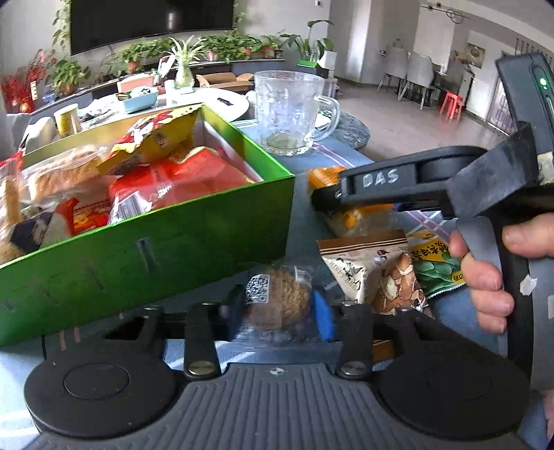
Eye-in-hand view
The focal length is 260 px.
Operator: Relative to the camera, is pixel (326, 56) nearer than pixel (448, 158)?
Robot: No.
Operator: Relative to the camera, is pixel (366, 39) nearer than pixel (219, 66)?
Robot: No.
Operator: Relative to the camera, is pixel (190, 363) nearer than pixel (445, 127)?
Robot: Yes.
Operator: i need the depth for pixel (119, 113)
Measure in feet.
Robot: Approx. 2.3 feet.
Operator: Q: distance between pixel (448, 158) and pixel (119, 113) (feet)?
Robot: Approx. 3.1 feet.
Operator: So how far is pixel (366, 39) from pixel (445, 127) (feet)?
Robot: Approx. 5.7 feet.
Operator: What is the distance between pixel (326, 56) and pixel (219, 66), measured point to point (feet)?
Robot: Approx. 3.9 feet.
